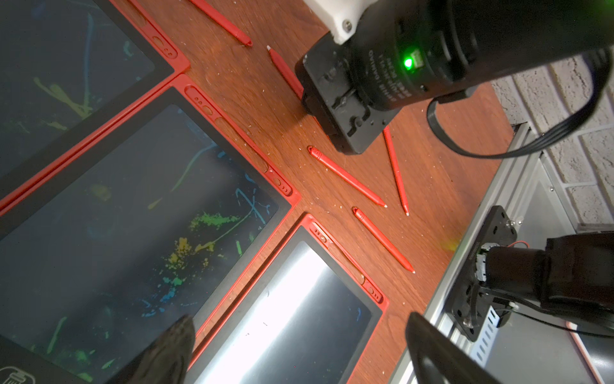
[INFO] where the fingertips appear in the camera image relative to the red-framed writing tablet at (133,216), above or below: Below.
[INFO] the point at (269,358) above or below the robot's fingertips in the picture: Below.
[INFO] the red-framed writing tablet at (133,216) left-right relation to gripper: Left.
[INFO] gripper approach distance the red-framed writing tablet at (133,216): 2.9 inches.
